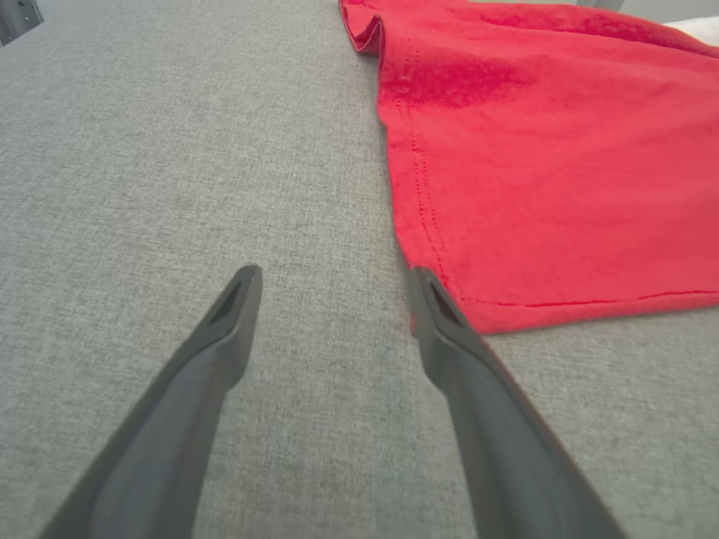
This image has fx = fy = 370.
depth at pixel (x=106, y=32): 22.3 centimetres.
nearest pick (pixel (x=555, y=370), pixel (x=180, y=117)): Pixel (x=555, y=370).
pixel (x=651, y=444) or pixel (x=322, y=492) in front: Pixel (x=322, y=492).
